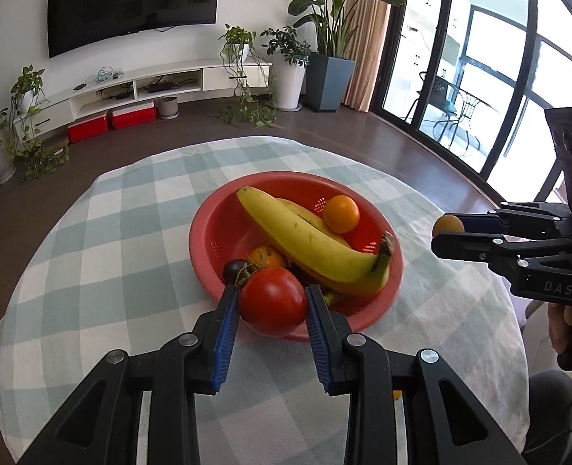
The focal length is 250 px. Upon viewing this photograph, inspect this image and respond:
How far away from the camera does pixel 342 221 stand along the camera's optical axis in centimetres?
27.0

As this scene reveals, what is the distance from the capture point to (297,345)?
0.21m

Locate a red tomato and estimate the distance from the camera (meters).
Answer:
(273, 301), 0.106 meters

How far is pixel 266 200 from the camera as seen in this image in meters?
0.25

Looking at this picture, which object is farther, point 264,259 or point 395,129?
point 395,129

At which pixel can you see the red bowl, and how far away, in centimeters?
(203, 229), 22.4 centimeters

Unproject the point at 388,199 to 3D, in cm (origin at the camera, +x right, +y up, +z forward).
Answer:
(17.7, 5.6, 40.0)

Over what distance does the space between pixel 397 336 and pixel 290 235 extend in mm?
153

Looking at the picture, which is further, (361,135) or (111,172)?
(361,135)

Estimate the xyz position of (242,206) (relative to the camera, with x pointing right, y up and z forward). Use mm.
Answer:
(-45, 27, 255)

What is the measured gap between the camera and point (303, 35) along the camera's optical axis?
185.6 cm

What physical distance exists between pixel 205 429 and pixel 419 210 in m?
0.44

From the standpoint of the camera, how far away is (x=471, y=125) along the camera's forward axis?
5.823 feet

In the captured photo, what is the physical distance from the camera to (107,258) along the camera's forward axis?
0.785 feet

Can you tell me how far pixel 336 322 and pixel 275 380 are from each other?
0.13m

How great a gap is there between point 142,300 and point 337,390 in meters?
0.22

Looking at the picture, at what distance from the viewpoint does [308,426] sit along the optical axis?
0.524ft

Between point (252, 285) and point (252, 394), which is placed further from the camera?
point (252, 394)

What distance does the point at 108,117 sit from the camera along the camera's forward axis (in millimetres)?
1484
